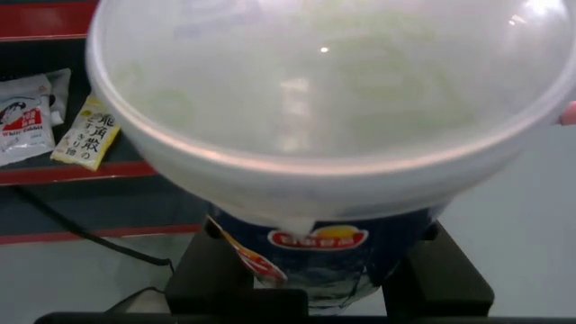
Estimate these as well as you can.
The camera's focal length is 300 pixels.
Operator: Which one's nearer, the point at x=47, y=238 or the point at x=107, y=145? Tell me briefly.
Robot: The point at x=107, y=145 is the nearer one.
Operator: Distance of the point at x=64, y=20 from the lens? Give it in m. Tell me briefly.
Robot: It's about 0.362 metres away.
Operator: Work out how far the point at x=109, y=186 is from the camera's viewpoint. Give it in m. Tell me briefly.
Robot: Roughly 1.104 metres from the viewpoint.
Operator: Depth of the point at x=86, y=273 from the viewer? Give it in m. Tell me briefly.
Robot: Maybe 1.071 metres.
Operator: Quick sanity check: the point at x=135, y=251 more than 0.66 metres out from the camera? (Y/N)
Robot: Y
